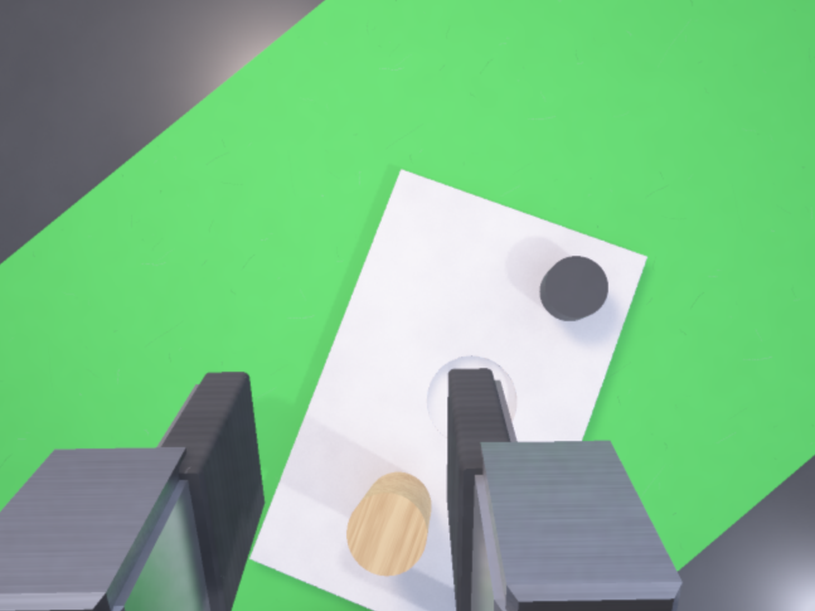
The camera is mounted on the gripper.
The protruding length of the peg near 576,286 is 2.1cm.
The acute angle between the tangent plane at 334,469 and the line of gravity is 90°.
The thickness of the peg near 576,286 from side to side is 3.0cm.
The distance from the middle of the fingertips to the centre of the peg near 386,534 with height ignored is 5.7cm.
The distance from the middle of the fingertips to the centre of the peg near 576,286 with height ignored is 9.3cm.
